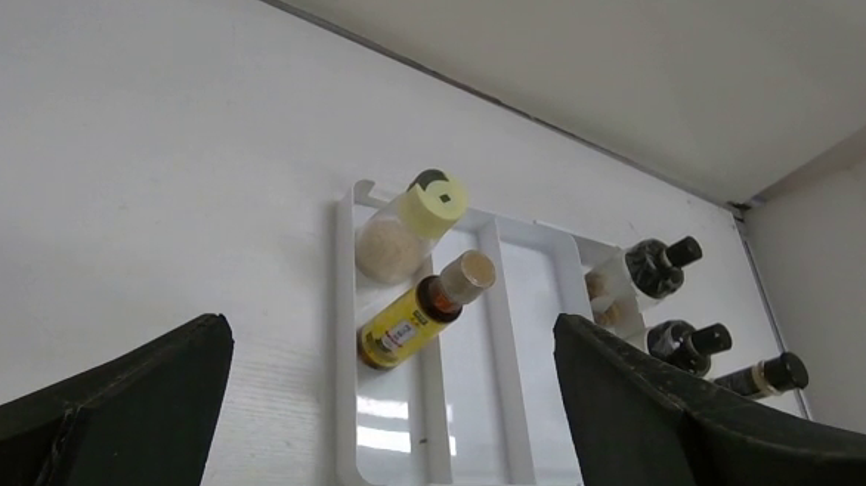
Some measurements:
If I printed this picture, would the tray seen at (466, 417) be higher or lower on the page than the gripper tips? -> lower
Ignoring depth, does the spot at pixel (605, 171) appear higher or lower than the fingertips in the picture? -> higher
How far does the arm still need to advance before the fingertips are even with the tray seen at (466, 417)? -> 127 mm
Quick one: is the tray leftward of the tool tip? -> nope
